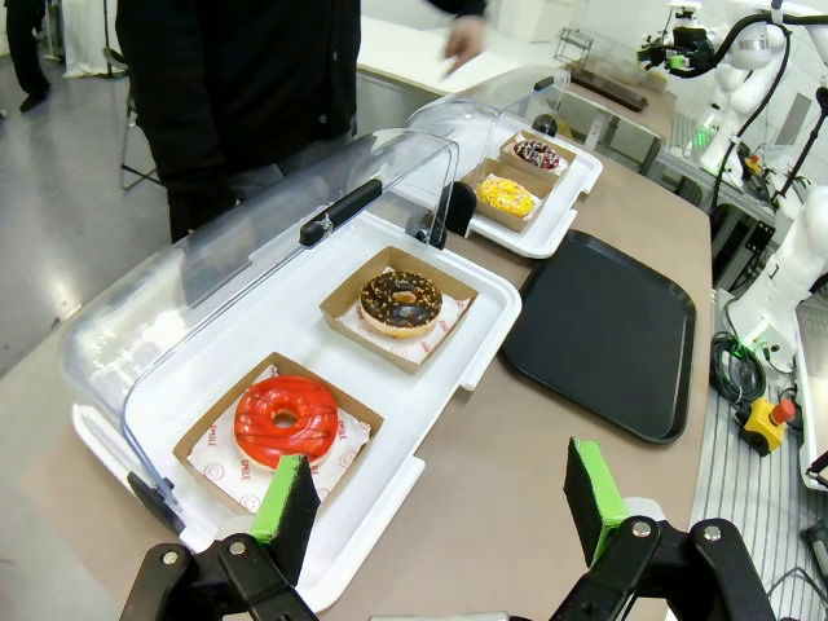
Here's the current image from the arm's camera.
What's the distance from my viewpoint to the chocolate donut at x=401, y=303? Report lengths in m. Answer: 0.525 meters
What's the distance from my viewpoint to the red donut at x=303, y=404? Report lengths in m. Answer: 0.400 meters
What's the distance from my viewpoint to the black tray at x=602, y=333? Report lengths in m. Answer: 0.599 meters
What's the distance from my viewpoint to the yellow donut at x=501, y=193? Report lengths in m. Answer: 0.724 meters
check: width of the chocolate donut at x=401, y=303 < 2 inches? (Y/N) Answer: N
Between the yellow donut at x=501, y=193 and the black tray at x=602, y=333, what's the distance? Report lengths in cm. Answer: 28.3 centimeters
